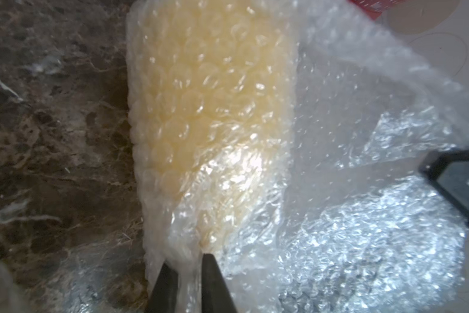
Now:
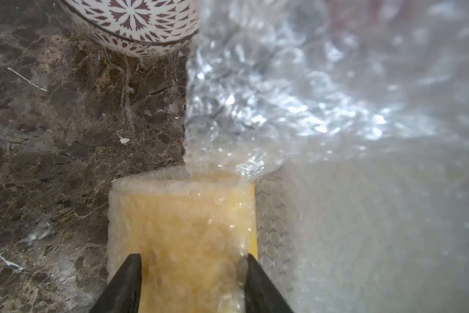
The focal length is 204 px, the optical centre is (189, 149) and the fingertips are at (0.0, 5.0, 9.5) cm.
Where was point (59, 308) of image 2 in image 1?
[63, 160]
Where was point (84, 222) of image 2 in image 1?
[100, 77]
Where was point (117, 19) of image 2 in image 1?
out of view
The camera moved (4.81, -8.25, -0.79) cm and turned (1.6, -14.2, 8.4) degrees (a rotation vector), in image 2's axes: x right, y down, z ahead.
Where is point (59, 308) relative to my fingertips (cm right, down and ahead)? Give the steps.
In image 1: (63, 160)
Lens distortion: small
Corrected for the turn = (63, 160) rotated by (-1.6, 14.2, -8.4) degrees = (127, 177)
Shift in y = 177 - 308 = -131 px
Pixels from centre = 177 - 149 = 28 px
Depth = (focal length * move down - pixels from centre * move ahead) / shift = (204 * (-8.25) - 28 * (-0.79)) / (-131) = (-1683 - (-22.12)) / (-131) = -1660.88 / (-131) = 12.7 cm
Right of the camera ~ -8.1 cm
Down from the camera ~ 9.3 cm
Offset = (right, down, depth) - fingertips = (-8.1, 9.3, 12.7) - (0.0, 5.0, 9.5) = (-8.1, 4.3, 3.2) cm
Between the fingers? no
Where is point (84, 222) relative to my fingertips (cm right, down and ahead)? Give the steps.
In image 1: (100, 77)
Lens distortion: small
Corrected for the turn = (100, 77) rotated by (-1.6, 14.2, -8.4) degrees = (148, 98)
Shift in y = 98 - 222 = -124 px
Pixels from centre = 98 - 149 = -51 px
Depth = (focal length * move down - pixels from centre * move ahead) / shift = (204 * (-8.25) - (-51) * (-0.79)) / (-124) = (-1683 - 40.29) / (-124) = -1723.29 / (-124) = 13.9 cm
Right of the camera ~ -7.2 cm
Down from the camera ~ 4.6 cm
Offset = (right, down, depth) - fingertips = (-7.2, 4.6, 13.9) - (0.0, 5.0, 9.5) = (-7.2, -0.4, 4.4) cm
Between the fingers? no
